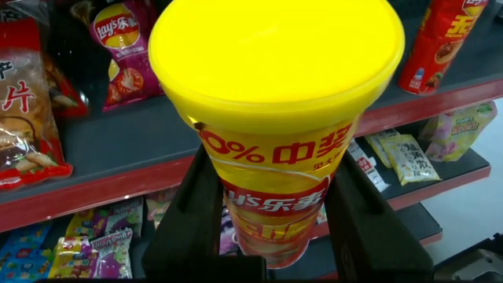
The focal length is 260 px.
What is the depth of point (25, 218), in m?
0.349
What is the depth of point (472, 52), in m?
0.531
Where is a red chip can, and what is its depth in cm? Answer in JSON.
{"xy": [451, 16], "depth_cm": 37.7}
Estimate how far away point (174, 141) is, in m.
0.393
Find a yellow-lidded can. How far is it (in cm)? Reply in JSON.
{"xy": [275, 67], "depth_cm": 5.5}
